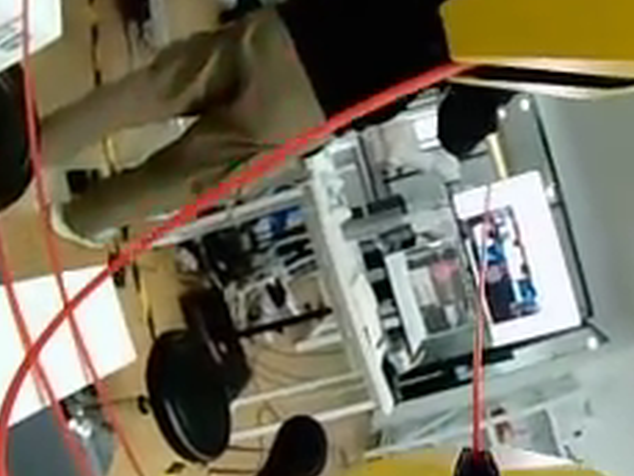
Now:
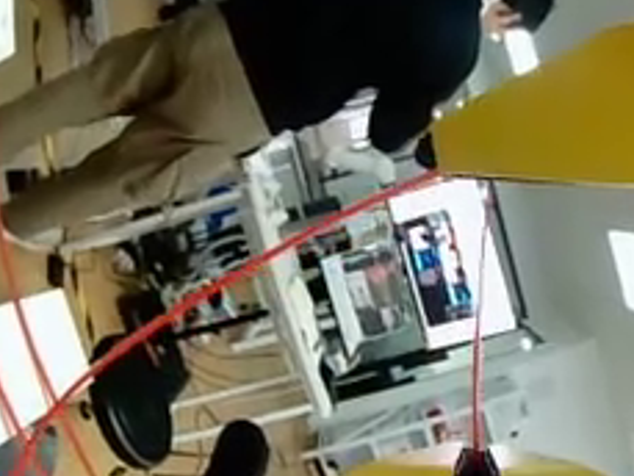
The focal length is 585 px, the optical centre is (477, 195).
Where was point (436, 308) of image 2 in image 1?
[500, 305]
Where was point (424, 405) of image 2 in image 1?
[489, 404]
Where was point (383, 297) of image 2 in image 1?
[447, 294]
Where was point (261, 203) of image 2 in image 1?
[325, 201]
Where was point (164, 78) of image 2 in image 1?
[229, 82]
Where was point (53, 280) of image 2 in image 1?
[113, 276]
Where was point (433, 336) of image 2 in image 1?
[497, 333]
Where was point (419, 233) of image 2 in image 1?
[483, 230]
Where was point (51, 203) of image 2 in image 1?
[112, 202]
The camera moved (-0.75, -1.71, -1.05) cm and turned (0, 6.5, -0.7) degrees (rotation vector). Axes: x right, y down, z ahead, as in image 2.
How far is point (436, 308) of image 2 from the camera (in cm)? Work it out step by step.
Same point in image 1: (500, 305)
Lens distortion: small
With the camera's turn undone = (500, 305) rotated by (0, -6.5, 0.7) degrees = (432, 305)
Shift in x = 432 - 436 = -4 px, too small to triangulate
Estimated depth ~ 219.2 cm
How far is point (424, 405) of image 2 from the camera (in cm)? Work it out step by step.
Same point in image 1: (489, 404)
Lens distortion: too large to triangulate
Estimated depth ~ 447.0 cm
